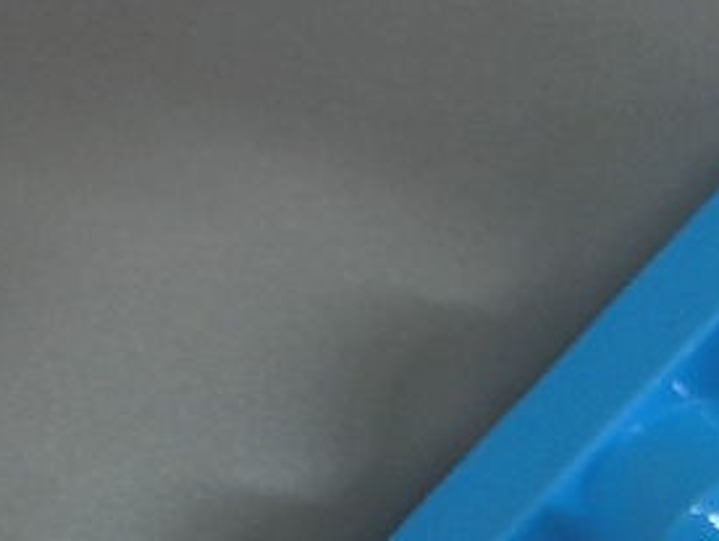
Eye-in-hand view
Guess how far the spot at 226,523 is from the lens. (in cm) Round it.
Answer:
Roughly 16 cm.
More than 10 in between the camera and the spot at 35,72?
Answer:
No.
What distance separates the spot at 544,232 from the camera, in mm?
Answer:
Roughly 159 mm.
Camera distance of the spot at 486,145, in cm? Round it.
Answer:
Roughly 15 cm.
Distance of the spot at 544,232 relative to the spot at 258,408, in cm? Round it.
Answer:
Roughly 4 cm.
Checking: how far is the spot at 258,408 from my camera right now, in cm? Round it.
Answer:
Roughly 16 cm.
